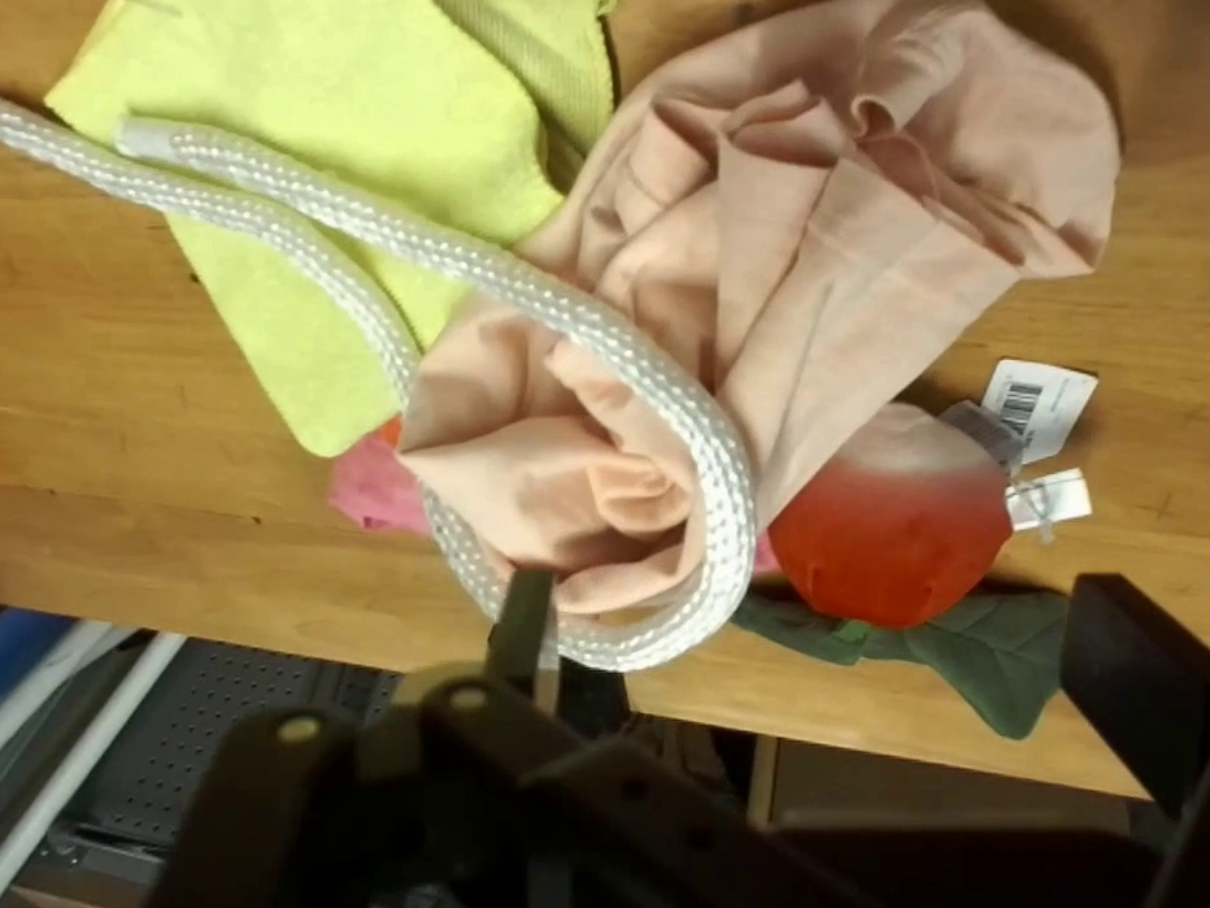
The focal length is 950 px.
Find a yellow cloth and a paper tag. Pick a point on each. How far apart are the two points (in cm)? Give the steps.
Yellow cloth: at (347, 103), depth: about 28.1 cm
Paper tag: at (1040, 404), depth: about 33.5 cm
Gap across the image: about 24.3 cm
Depth gap = 33.5 - 28.1 = 5.4 cm
Total distance = sqrt(gap across the image^2 + depth gap^2) = sqrt(24.3^2 + 5.4^2) = 24.9 cm
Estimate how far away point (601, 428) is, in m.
0.29
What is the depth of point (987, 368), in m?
0.33
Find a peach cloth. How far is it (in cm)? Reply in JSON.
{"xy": [800, 260], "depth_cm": 23.6}
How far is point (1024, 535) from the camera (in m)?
0.39
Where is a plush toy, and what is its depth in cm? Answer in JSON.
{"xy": [896, 518], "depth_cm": 30.9}
